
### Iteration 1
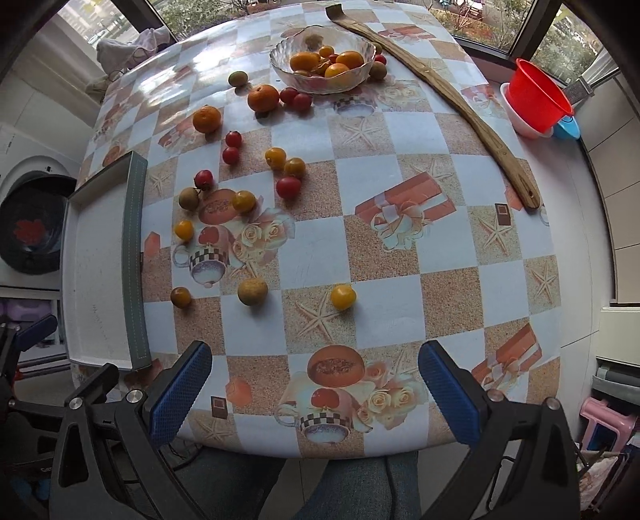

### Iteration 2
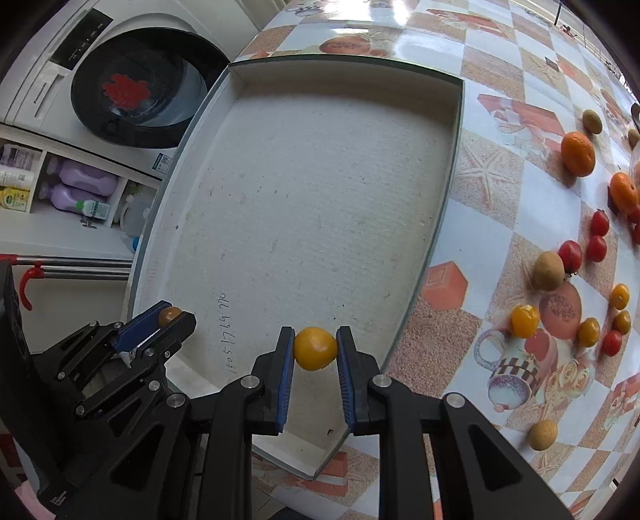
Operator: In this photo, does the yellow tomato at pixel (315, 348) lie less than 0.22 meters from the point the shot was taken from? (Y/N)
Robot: Y.
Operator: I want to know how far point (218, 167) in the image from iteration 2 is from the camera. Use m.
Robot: 0.197
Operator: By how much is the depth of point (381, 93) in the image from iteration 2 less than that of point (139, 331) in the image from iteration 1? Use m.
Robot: 0.086
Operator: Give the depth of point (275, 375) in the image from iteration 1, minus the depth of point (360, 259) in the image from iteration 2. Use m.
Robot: 0.072
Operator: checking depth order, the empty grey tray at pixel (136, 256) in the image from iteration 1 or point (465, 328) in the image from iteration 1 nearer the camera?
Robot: point (465, 328) in the image from iteration 1
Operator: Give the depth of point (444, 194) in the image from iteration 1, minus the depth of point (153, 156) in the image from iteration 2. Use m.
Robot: -0.461
